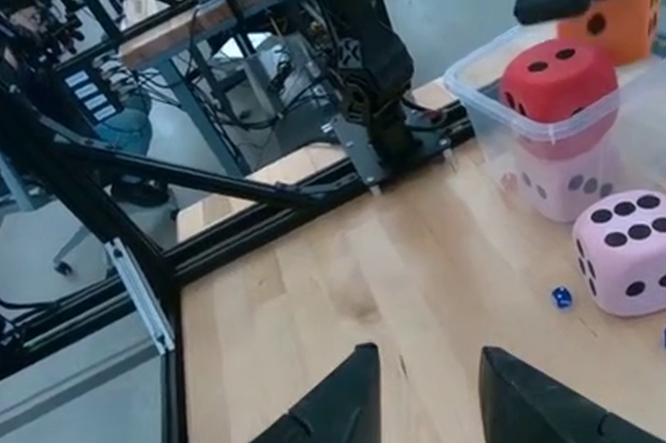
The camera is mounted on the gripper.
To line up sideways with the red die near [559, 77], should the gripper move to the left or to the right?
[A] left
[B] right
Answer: B
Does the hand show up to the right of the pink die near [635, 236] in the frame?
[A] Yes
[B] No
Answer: B
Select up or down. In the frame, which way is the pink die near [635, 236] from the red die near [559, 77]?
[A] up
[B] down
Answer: B
